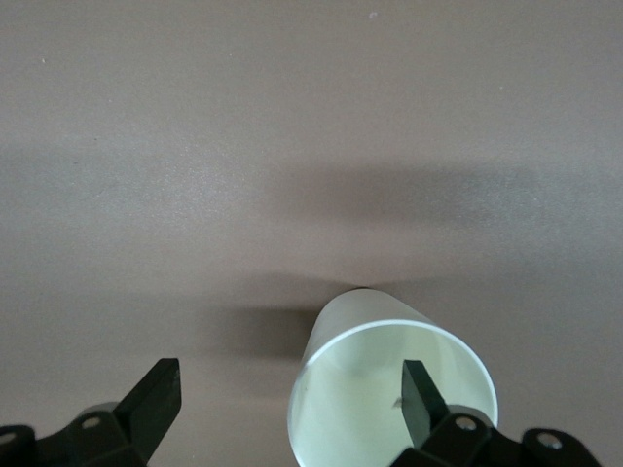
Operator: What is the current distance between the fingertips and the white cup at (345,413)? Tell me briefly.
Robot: The white cup at (345,413) is located 4.0 centimeters from the end effector's fingertips.
